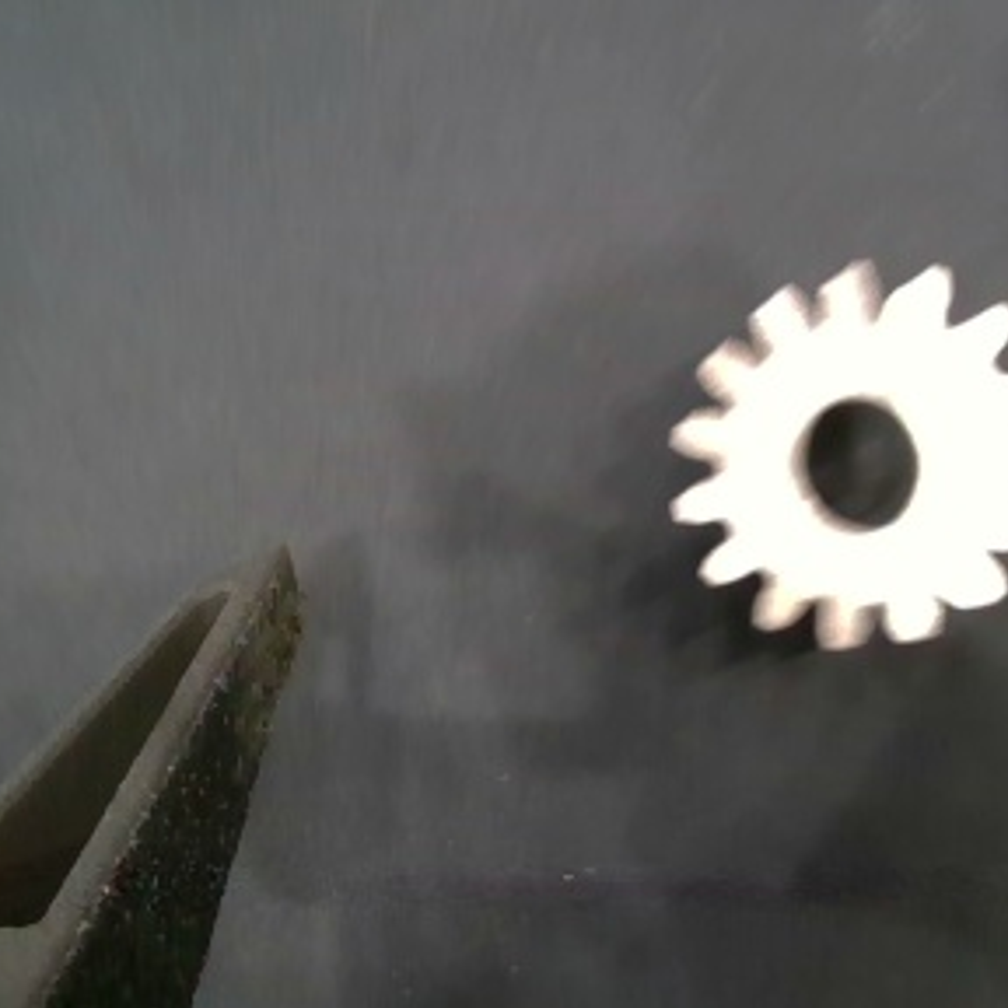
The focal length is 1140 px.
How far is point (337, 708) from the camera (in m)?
0.162
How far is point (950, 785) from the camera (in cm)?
15.7
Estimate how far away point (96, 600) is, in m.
0.162
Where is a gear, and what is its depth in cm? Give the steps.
Location: (869, 351)
Edge pixels: (752, 331), (1001, 596)
Size in the image = √((1001 − 752)² + (596 − 331)²) = 364 px
True size ≈ 4.2 cm
Distance = focal length × true size ÷ size in the image = 1140 × 4.2 ÷ 364 = 13.2 cm
